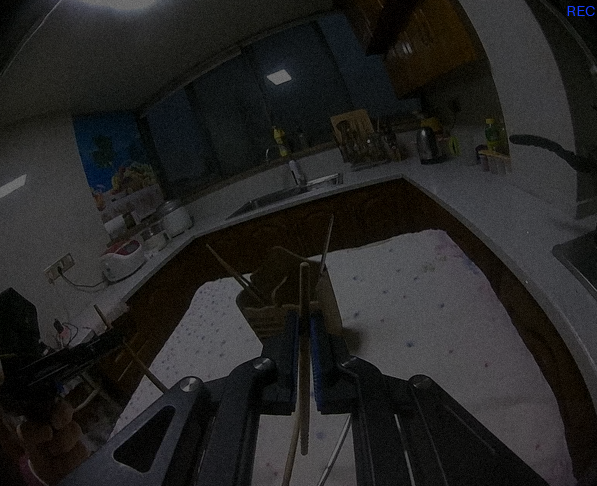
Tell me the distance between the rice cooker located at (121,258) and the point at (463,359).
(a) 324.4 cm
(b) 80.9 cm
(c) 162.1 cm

(c) 162.1 cm

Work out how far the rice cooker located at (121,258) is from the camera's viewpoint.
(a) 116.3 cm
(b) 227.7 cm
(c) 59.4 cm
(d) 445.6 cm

(a) 116.3 cm

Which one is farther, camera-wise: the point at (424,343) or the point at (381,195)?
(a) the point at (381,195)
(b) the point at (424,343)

(a) the point at (381,195)

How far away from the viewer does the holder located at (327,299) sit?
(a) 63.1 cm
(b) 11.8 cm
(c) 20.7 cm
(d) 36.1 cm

(d) 36.1 cm

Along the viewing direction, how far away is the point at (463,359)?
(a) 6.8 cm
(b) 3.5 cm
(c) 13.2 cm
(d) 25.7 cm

(d) 25.7 cm

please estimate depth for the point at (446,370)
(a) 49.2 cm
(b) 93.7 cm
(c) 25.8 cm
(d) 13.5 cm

(c) 25.8 cm

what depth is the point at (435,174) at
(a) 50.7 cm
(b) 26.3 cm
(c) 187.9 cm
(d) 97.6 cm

(d) 97.6 cm

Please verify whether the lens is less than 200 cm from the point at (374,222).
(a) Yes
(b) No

(a) Yes

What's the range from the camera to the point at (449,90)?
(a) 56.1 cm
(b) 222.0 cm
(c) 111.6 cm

(c) 111.6 cm

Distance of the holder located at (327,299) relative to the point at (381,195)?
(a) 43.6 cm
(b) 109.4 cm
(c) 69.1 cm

(b) 109.4 cm

